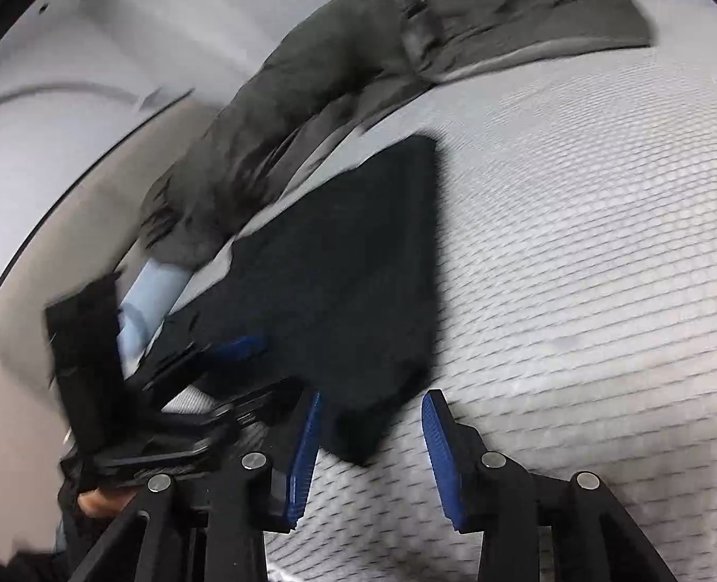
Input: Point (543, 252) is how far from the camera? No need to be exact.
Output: 6 in
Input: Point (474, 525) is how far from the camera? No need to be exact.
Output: 2 in
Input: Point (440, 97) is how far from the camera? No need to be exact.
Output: 20 in
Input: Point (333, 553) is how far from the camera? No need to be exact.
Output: 5 in
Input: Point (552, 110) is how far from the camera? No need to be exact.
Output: 10 in
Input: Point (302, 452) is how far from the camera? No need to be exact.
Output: 3 in
